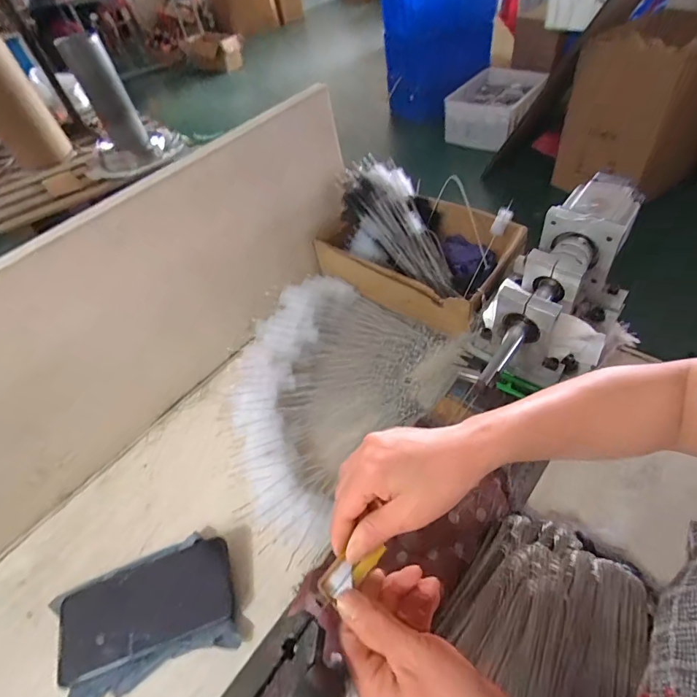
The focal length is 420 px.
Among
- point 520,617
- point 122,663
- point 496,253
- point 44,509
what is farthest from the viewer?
point 496,253

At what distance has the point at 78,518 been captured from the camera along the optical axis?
0.535 metres

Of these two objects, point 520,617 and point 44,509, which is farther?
point 44,509

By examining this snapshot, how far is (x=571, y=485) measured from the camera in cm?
45.7

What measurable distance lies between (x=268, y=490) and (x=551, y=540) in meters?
0.292

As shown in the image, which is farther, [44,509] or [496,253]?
[496,253]

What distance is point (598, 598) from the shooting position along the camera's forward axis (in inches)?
14.66

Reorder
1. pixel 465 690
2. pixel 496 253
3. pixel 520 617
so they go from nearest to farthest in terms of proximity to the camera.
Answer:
1. pixel 465 690
2. pixel 520 617
3. pixel 496 253

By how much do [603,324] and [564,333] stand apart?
0.067m

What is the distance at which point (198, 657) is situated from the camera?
1.387 feet

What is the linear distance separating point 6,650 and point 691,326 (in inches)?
87.77

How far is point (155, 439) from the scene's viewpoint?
0.580m

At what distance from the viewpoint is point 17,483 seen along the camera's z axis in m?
0.503

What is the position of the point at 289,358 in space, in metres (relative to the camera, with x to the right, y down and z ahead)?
(-0.077, 0.012, 0.581)

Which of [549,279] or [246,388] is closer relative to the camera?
[549,279]

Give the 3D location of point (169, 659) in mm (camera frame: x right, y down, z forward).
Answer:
(-165, 290, 427)

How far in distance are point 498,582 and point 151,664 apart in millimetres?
332

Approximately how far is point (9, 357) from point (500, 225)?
0.620 m

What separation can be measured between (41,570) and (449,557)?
445mm

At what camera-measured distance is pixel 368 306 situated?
64.0cm

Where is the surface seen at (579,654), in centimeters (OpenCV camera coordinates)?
(19.8, 25.9, 35.4)

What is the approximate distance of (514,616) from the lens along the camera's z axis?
0.360 meters

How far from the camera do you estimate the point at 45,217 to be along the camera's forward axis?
2.234 metres
